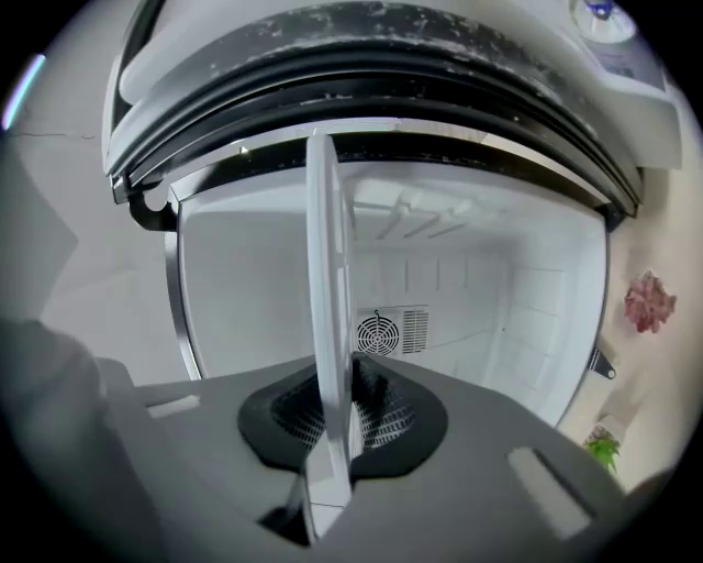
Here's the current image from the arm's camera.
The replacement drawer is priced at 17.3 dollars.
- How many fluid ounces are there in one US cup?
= 8 fluid ounces
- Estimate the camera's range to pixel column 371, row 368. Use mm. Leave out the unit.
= 79
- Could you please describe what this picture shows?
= A wide-angle view from a gripper shows a flat white object held upright in front of the open, white interior of what appears to be a refrigerator or freezer, with a pink flower-like item and a green plant off to the right.
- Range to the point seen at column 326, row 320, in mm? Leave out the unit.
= 64
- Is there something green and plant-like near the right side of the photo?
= Yes, there is.
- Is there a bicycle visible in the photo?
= No, there is no bicycle visible.
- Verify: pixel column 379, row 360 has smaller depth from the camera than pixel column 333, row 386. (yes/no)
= No
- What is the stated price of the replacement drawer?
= 17.3 dollars
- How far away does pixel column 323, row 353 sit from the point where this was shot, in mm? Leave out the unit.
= 65
